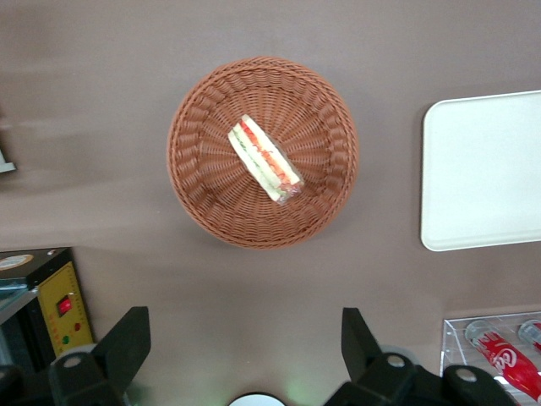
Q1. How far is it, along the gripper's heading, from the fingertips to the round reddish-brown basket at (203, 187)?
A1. 399 mm

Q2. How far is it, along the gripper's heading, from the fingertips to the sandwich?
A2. 312 mm

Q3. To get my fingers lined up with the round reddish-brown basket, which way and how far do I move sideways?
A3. 103 mm left

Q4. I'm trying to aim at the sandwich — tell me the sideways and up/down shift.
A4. 3 mm right, 68 mm up

